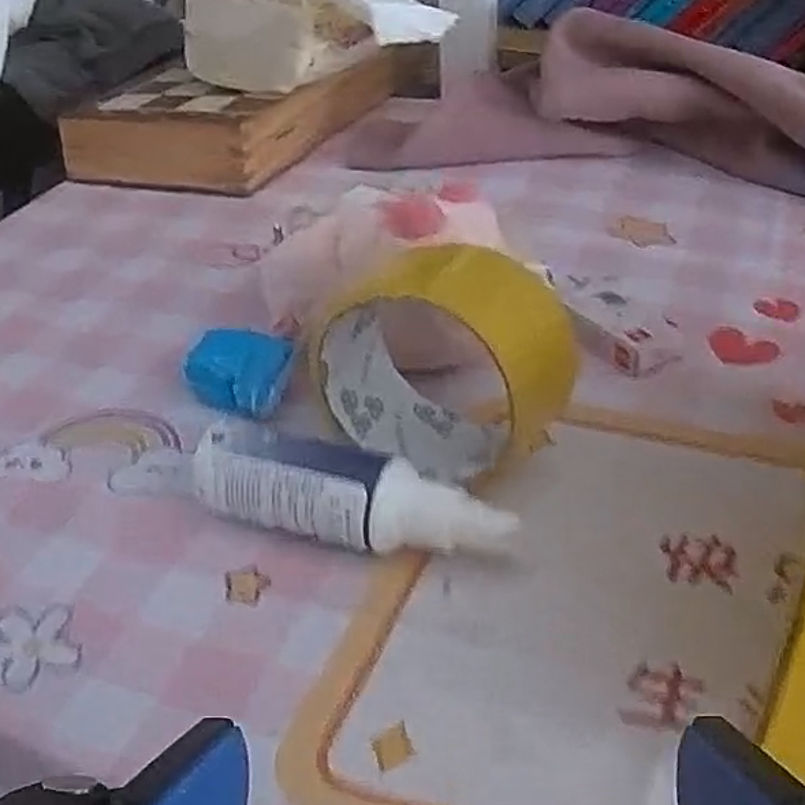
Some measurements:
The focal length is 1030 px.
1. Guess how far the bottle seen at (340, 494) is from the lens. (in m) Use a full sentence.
The depth of the bottle seen at (340, 494) is 0.341 m.
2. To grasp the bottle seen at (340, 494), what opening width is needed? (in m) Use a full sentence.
For the bottle seen at (340, 494), the width is 0.034 m.
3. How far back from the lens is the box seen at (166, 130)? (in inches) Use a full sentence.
Measured from the camera, the box seen at (166, 130) is 23.6 in away.
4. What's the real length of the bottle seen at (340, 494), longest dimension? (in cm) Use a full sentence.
Tip to tip, the bottle seen at (340, 494) measures about 11.5 cm.
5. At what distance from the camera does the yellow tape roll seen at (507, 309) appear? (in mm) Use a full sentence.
The estimated depth of the yellow tape roll seen at (507, 309) from the camera is 343 mm.
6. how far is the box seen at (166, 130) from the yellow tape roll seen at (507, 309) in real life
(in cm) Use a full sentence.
As the crow flies, the yellow tape roll seen at (507, 309) to the box seen at (166, 130) is 36.5 cm.
